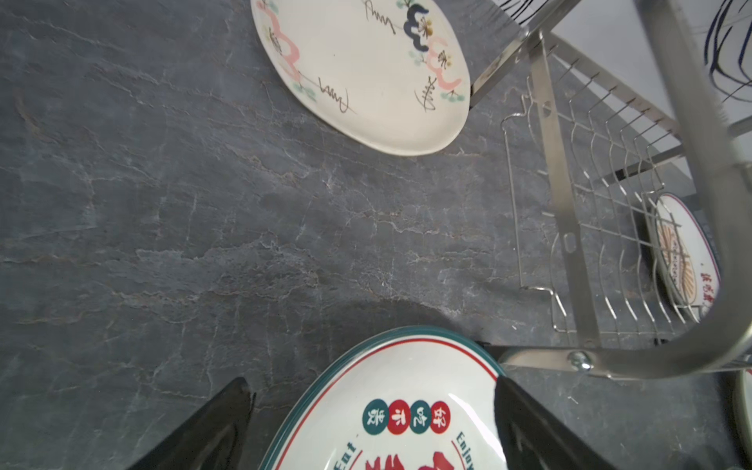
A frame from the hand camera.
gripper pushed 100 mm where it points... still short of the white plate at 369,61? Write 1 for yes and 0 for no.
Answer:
1
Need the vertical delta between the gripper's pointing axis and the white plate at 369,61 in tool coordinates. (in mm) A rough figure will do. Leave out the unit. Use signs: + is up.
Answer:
114
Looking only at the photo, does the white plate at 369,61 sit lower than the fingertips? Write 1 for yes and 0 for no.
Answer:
0
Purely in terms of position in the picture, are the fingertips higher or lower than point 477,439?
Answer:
higher
